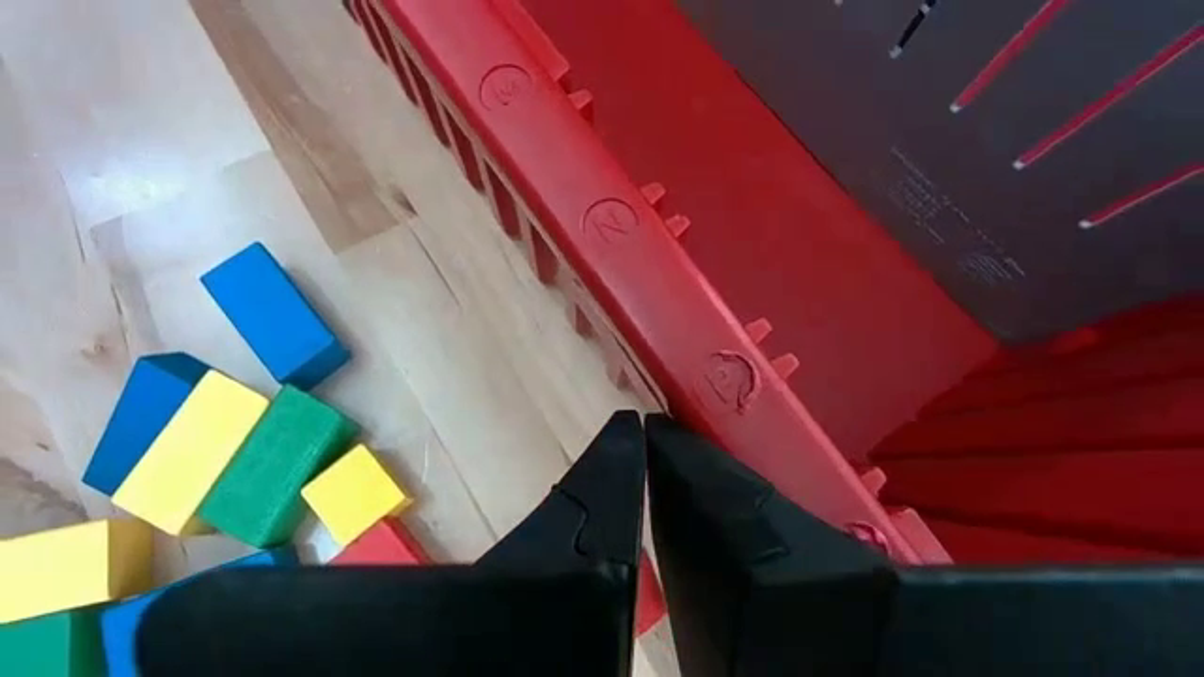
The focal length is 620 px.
I'd like to know the width of the green block seen at (303, 433). Give it in m. Leave out the unit.
Answer: 0.029
What's the overall length of the green block seen at (303, 433) (m)? Leave out the unit.
Answer: 0.059
What's the straight distance from the green block seen at (303, 433) over to the red block seen at (386, 546) (m)? Leave out the unit.
Answer: 0.056
